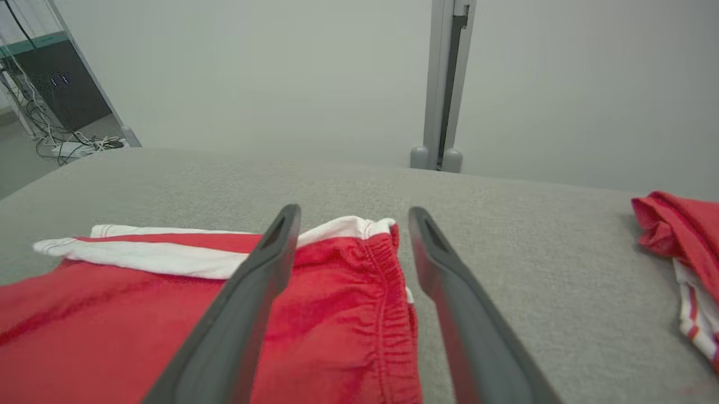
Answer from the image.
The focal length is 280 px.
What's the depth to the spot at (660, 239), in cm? Maybe 19.0 centimeters.
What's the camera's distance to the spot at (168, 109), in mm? The camera is 797 millimeters from the spot at (168, 109).
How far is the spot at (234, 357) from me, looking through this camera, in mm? I'd estimate 56 millimeters.
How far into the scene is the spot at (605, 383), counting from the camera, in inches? About 5.4 inches.
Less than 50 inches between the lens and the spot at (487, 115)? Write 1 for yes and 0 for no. 1
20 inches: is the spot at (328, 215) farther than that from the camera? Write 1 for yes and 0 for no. 0
